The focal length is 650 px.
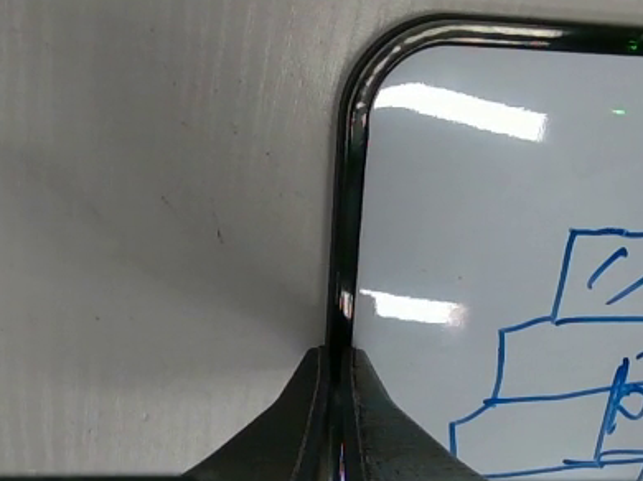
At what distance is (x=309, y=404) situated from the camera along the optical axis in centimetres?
10.5

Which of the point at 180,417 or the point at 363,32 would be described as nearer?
the point at 363,32

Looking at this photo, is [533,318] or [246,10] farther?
[533,318]

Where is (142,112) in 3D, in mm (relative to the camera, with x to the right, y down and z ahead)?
(-36, -25, 133)

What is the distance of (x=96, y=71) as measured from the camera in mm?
129

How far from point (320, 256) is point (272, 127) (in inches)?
1.20

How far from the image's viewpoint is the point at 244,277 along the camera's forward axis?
14.7cm

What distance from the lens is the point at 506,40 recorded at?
13.3cm

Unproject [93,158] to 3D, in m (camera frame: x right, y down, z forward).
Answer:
(-0.046, -0.016, 0.135)

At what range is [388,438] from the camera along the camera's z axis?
0.089m

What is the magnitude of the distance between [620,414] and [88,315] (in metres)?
0.139

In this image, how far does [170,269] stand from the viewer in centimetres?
14.4

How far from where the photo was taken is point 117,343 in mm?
149

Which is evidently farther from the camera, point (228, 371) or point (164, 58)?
point (228, 371)

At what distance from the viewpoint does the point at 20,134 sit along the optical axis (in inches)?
5.18

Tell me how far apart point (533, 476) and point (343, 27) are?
5.05 inches

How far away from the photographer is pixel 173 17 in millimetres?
128

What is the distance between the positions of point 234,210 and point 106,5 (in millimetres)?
46

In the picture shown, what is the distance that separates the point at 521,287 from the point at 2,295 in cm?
11.8

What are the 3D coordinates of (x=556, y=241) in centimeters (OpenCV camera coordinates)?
(5.5, 0.0, 14.9)
